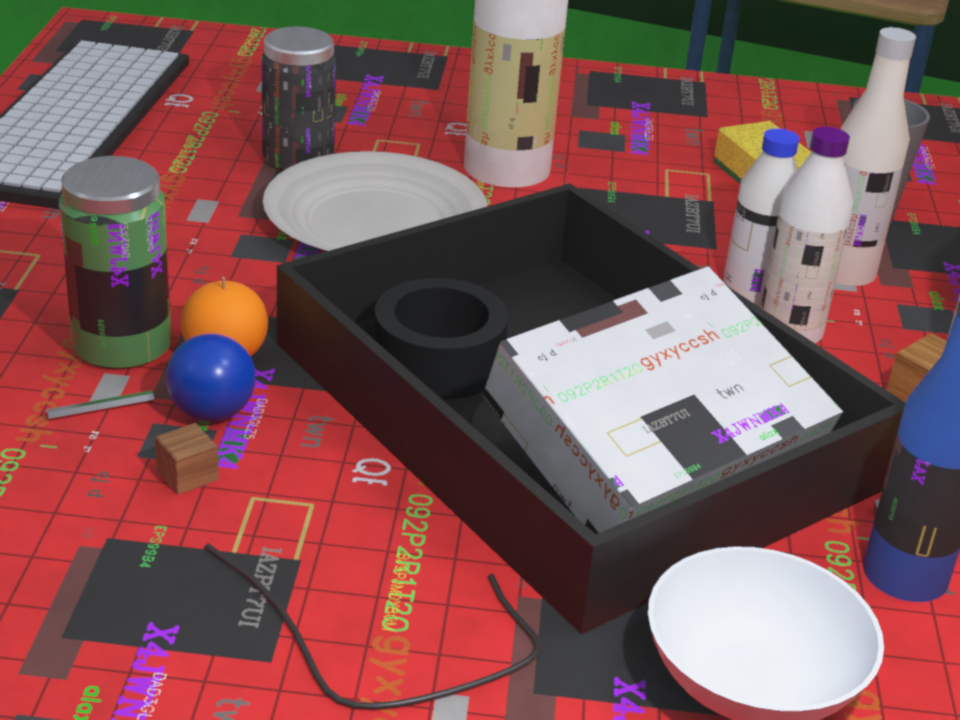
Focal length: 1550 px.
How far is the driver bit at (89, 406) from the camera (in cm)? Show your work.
Physical size ≈ 8.1 cm
Edges: (46, 415), (153, 395)
Apparent size = √((153 − 46)² + (415 − 395)²) = 109 px
Depth = focal length × physical size / apparent size = 1550 × 8.1 / 109 = 115.2 cm
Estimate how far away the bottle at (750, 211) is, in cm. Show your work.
Physical size ≈ 3.7 cm
Edges: (736, 208), (777, 219)
Apparent size = √((777 − 736)² + (219 − 208)²) = 42 px
Depth = focal length × physical size / apparent size = 1550 × 3.7 / 42 = 136.5 cm
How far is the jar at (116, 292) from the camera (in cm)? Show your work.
Physical size ≈ 16.6 cm
Edges: (109, 156), (120, 368)
Apparent size = √((120 − 109)² + (368 − 156)²) = 212 px
Depth = focal length × physical size / apparent size = 1550 × 16.6 / 212 = 121.4 cm
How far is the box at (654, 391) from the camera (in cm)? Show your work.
Physical size ≈ 21.0 cm
Edges: (523, 448), (775, 339)
Apparent size = √((775 − 523)² + (448 − 339)²) = 275 px
Depth = focal length × physical size / apparent size = 1550 × 21.0 / 275 = 118.4 cm
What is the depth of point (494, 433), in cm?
116.6
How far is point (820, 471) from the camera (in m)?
1.093
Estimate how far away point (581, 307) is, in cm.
134.9
